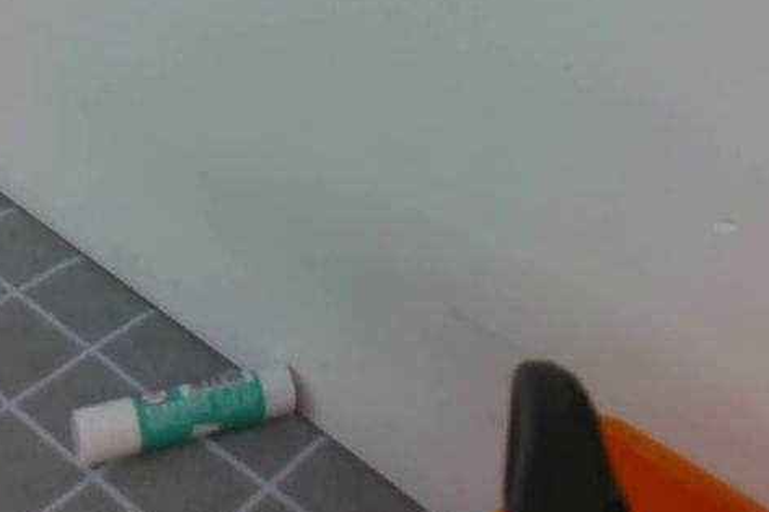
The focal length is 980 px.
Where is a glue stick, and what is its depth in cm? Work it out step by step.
Position in the image: (184, 411)
Edge pixels: (73, 440), (294, 385)
Size in pixels = sqrt((294 - 73)^2 + (440 - 385)^2) = 228 px
True size: about 8.2 cm
Depth = focal length * true size / size in pixels = 980 * 8.2 / 228 = 35.2 cm
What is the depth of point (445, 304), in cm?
31.4
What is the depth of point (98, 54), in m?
0.37
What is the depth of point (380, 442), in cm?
36.1
